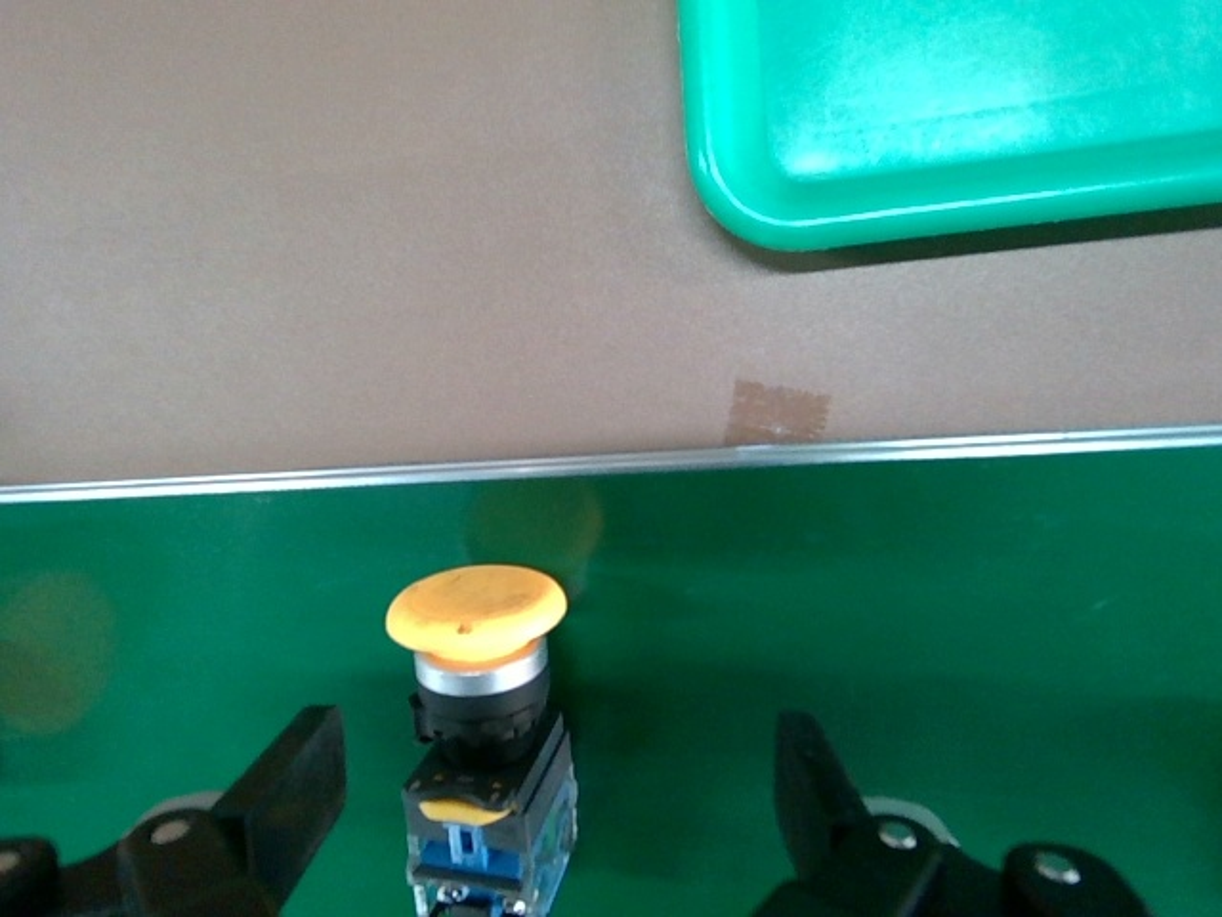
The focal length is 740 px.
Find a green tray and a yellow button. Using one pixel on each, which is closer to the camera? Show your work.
Green tray: at (850, 123), depth ≈ 21.0 cm
Yellow button: at (482, 612), depth ≈ 16.0 cm
Compare the depths: 16.0 < 21.0
Closer to the camera: yellow button
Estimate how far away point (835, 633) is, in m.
0.16
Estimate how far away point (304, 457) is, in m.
0.27
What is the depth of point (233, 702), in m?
0.20
